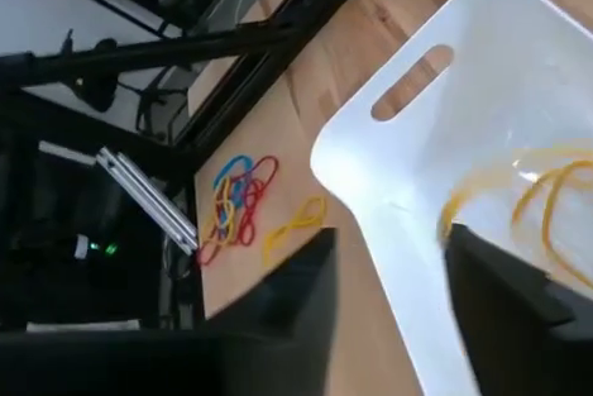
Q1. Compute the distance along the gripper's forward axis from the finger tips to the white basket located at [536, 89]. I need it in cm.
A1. 13.0

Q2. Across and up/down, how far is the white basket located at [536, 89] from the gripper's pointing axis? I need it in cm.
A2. right 8.6, up 2.0

